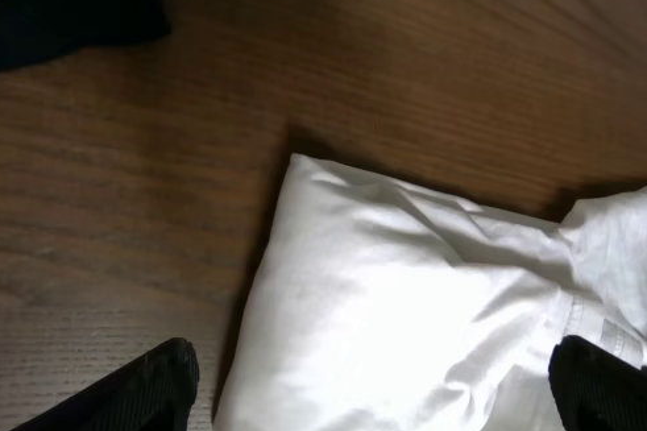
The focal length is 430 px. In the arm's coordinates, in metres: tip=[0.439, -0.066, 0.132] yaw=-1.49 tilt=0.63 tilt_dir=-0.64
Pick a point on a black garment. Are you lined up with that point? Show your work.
Black garment: pixel (28, 15)
Going straight down, the gripper lands at: (264, 280)
Offset right in the picture ≈ -0.092 m
Offset up in the picture ≈ 0.107 m
Picture right, in the arm's axes = (cos(yaw), sin(yaw)) = (cos(-1.49), sin(-1.49)) = (0.081, -0.997)
Picture up, in the arm's axes = (-sin(yaw), cos(yaw)) = (0.997, 0.081)
Move = offset right * picture right + offset up * picture up = -0.092 * (0.081, -0.997) + 0.107 * (0.997, 0.081) = (0.099, 0.100) m
New position = tip + move = (0.439, -0.066) + (0.099, 0.100) = (0.538, 0.034) m
Length of the move = sqrt(0.099^2 + 0.100^2) = 0.141 m
Lined up (within 0.02 m)? 0.141 >= 0.02, so no
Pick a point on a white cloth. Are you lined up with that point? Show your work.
White cloth: pixel (423, 289)
Going straight down, the gripper lands at: (264, 280)
Offset right in the picture ≈ 0.076 m
Offset up in the picture ≈ -0.006 m
Picture right, in the arm's axes = (cos(yaw), sin(yaw)) = (cos(-1.49), sin(-1.49)) = (0.081, -0.997)
Picture up, in the arm's axes = (-sin(yaw), cos(yaw)) = (0.997, 0.081)
Move = offset right * picture right + offset up * picture up = 0.076 * (0.081, -0.997) + (-0.006) * (0.997, 0.081) = (0.000, -0.076) m
New position = tip + move = (0.439, -0.066) + (0.000, -0.076) = (0.439, -0.142) m
Length of the move = sqrt(0.000^2 + (-0.076)^2) = 0.076 m
Lined up (within 0.02 m)? 0.076 >= 0.02, so no
